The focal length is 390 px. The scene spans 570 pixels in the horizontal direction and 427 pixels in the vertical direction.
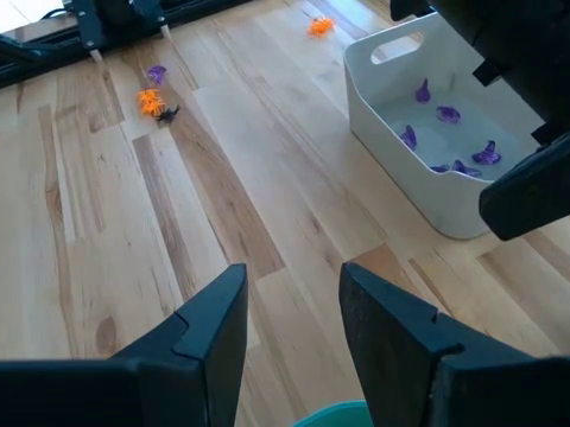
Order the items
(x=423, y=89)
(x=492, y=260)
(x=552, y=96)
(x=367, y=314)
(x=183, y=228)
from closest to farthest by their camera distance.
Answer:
(x=367, y=314) < (x=552, y=96) < (x=492, y=260) < (x=183, y=228) < (x=423, y=89)

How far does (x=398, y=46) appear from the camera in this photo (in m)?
0.417

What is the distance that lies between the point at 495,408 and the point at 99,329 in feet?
1.034

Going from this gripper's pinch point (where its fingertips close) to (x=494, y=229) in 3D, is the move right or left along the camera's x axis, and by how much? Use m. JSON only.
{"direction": "right", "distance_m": 0.078}

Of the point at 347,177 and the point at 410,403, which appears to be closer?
the point at 410,403

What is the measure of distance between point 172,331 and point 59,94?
21.74 inches

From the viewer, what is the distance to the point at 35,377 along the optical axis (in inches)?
1.31

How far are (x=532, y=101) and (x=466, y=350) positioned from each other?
6.62 inches

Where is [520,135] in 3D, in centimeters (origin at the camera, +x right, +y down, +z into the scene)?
(21.7, -7.2, 36.7)

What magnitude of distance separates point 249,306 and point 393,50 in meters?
0.308

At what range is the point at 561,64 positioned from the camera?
0.168 metres

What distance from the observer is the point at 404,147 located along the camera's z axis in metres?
0.311

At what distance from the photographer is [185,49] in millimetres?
536

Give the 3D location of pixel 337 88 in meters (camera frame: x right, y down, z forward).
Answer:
(0.061, -0.145, 0.452)

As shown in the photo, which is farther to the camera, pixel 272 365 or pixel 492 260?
pixel 492 260

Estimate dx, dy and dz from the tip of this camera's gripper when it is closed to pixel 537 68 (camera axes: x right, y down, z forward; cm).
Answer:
(10.7, -8.2, 6.5)

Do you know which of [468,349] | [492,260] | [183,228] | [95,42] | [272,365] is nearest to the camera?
[468,349]

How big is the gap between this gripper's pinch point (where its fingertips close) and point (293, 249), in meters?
0.220

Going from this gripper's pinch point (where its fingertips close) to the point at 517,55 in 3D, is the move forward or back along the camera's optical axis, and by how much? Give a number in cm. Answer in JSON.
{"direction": "forward", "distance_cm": 6.8}

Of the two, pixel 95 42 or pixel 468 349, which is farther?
pixel 95 42

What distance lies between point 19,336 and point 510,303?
1.255 feet

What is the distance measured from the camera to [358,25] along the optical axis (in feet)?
1.727

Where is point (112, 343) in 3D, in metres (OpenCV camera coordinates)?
(-0.135, 0.102, 0.292)

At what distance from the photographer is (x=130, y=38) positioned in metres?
0.549

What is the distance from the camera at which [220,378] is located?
68 millimetres

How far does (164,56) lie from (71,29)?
0.605 ft

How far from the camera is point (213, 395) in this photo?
6.3cm
